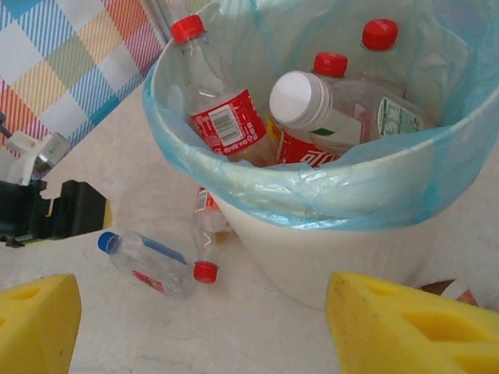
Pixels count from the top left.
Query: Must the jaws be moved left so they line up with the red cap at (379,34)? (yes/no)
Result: No.
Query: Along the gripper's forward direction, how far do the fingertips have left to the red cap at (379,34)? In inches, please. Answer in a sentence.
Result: I'd say 11.5 inches.
